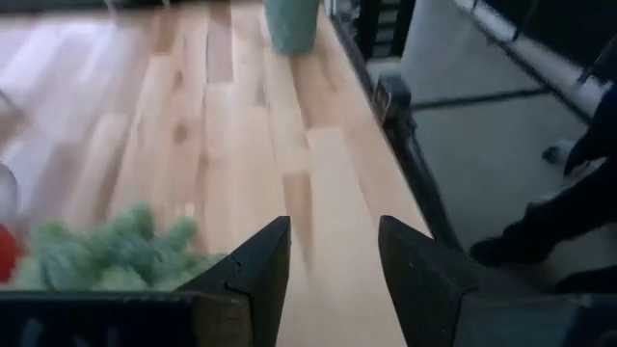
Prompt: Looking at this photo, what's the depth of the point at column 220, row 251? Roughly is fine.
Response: 29 cm.

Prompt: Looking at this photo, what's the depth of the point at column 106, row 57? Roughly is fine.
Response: 51 cm.

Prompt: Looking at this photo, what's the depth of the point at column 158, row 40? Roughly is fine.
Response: 55 cm.

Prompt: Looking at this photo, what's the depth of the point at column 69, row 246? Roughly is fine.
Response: 18 cm.

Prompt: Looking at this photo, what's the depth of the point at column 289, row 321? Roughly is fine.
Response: 26 cm.

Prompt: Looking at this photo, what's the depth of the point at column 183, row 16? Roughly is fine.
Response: 60 cm.

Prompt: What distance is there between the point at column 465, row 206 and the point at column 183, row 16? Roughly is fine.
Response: 126 cm.

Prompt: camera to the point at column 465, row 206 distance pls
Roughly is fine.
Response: 135 cm.

